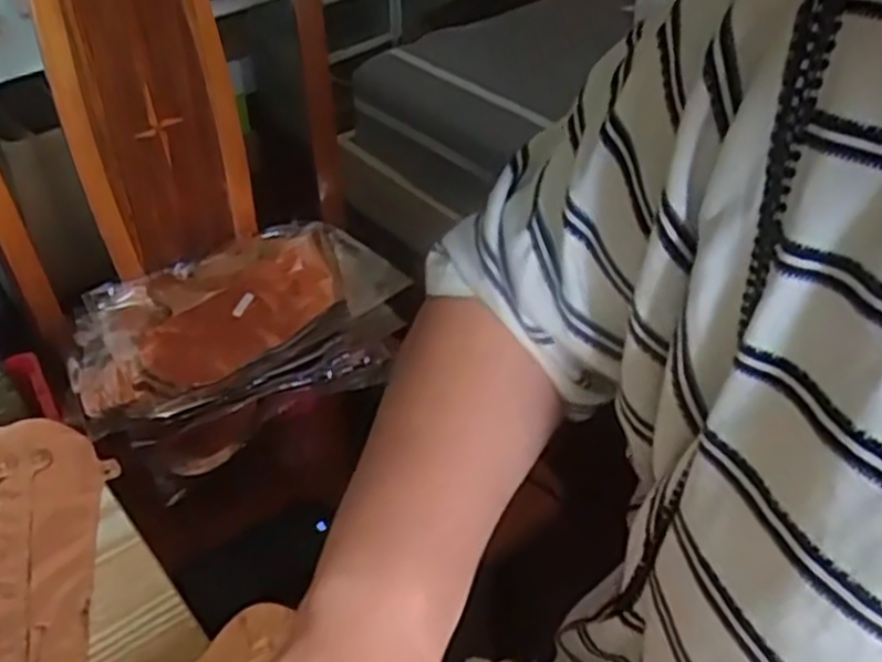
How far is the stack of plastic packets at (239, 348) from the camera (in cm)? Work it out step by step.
Edges: (72, 392), (408, 279)
Physical size ≈ 37.9 cm
Apparent size = √((408 - 72)² + (392 - 279)²) = 354 px
Focal length ≈ 830 px
Depth = focal length × physical size / apparent size = 830 × 37.9 / 354 = 88.9 cm
